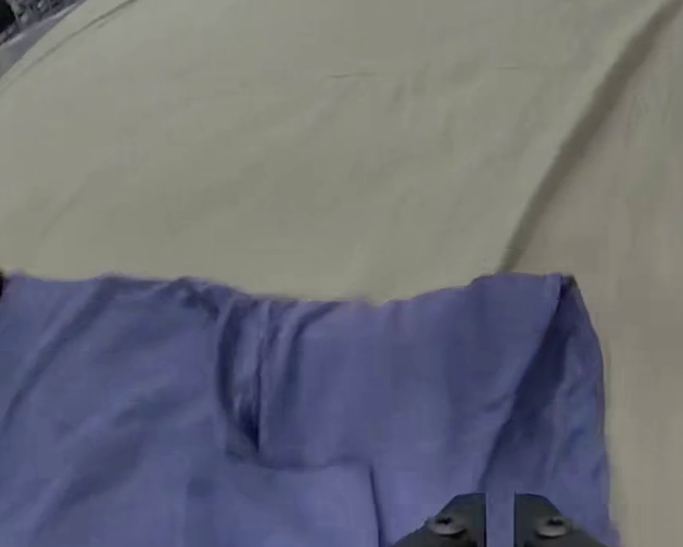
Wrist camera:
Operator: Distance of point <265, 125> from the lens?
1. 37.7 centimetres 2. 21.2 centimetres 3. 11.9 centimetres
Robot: 1
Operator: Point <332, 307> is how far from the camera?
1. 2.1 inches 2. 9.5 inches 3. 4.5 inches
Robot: 2
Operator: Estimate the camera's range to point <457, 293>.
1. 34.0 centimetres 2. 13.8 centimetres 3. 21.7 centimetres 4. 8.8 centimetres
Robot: 3
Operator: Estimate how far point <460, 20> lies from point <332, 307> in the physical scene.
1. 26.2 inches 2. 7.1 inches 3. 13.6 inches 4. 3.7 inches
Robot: 3
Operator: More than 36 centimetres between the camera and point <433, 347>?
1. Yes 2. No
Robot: 2
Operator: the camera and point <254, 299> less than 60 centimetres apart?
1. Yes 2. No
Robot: 1
